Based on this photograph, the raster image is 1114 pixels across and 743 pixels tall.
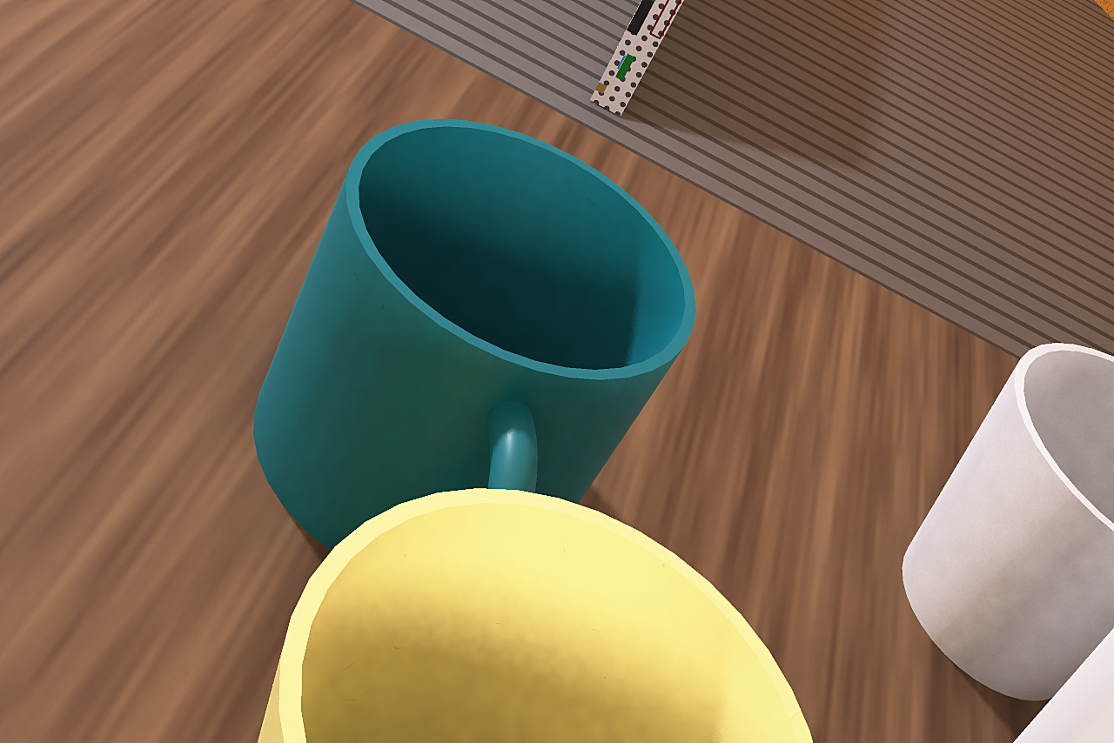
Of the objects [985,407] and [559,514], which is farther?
[985,407]

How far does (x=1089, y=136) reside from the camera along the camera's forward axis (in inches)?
123.36

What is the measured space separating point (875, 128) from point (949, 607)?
94.24 inches

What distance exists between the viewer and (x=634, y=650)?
0.235 m

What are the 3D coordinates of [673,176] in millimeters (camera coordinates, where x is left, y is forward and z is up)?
(-46, 530, 78)

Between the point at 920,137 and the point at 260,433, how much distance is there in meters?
2.562

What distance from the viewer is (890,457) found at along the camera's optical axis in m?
0.458

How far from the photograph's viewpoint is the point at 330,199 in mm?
428

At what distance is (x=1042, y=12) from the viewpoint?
3.651 metres

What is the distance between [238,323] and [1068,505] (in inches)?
8.99

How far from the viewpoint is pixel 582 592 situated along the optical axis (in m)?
0.233

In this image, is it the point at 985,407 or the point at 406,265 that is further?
the point at 985,407

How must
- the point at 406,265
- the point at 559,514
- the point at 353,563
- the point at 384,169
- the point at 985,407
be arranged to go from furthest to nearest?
the point at 985,407 → the point at 406,265 → the point at 384,169 → the point at 559,514 → the point at 353,563

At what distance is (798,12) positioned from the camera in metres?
2.917

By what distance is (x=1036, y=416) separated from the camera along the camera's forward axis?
0.413 meters

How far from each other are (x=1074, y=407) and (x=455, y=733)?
247mm

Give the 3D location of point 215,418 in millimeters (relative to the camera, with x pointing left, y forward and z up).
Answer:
(88, 345, -12)

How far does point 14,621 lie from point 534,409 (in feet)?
0.392

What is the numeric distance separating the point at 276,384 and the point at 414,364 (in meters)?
0.058

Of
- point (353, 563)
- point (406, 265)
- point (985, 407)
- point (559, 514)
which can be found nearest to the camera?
point (353, 563)

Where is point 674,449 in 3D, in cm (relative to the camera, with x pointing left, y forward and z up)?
(-3.6, 41.3, -2.4)

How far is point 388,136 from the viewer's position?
0.323 m

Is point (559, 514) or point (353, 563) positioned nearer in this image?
point (353, 563)
